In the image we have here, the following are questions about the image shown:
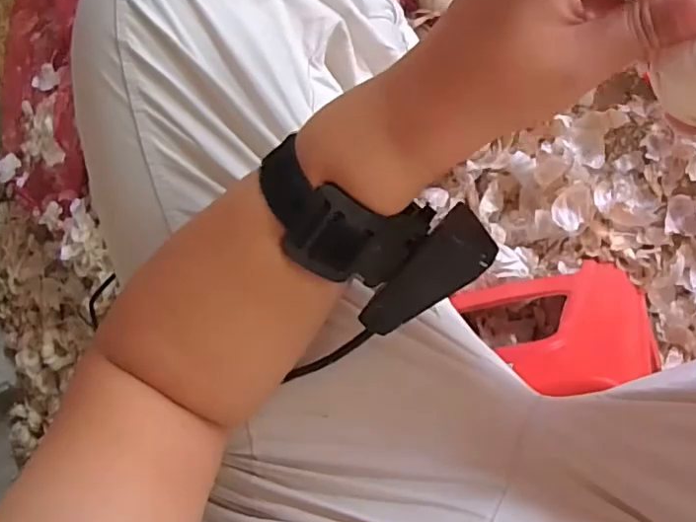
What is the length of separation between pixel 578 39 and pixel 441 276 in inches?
4.69

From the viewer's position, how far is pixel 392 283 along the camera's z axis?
27.8cm

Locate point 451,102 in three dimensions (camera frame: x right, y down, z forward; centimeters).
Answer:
(3.5, -5.6, 21.0)

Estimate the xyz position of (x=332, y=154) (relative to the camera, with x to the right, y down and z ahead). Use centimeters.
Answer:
(-0.7, -4.1, 23.8)

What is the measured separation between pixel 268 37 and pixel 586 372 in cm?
33.4

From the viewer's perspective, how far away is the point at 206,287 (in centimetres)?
27.0

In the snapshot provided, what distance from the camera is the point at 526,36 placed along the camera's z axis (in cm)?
19.2

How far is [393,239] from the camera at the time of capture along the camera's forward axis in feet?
0.879

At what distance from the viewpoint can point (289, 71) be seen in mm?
354

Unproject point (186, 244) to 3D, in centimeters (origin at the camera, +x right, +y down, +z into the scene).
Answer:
(-7.4, -0.7, 27.0)

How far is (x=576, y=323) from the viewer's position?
497 millimetres

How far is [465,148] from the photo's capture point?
22.1 cm

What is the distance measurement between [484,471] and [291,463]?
0.368 ft

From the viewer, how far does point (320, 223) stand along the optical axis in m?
0.244

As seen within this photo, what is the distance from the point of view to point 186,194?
12.47 inches
